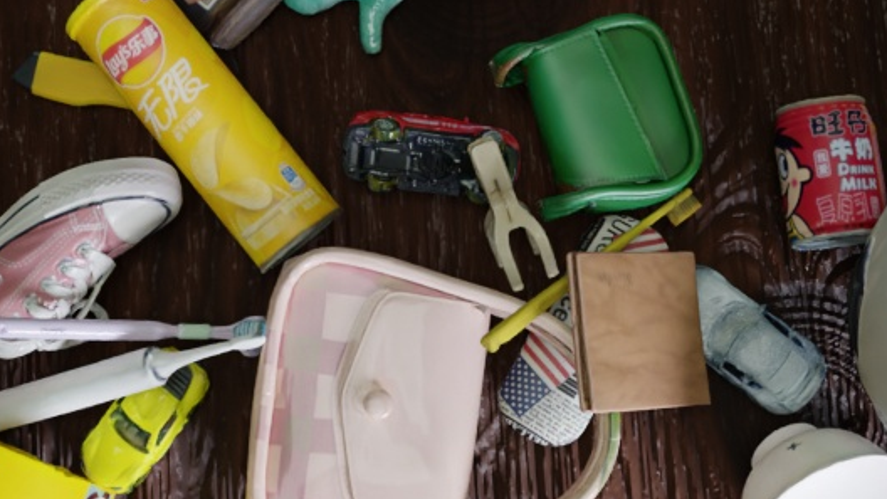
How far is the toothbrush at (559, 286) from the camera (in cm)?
98.8
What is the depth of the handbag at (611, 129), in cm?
102.4
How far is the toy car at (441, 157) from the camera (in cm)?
104.2
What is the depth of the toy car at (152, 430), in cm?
102.6
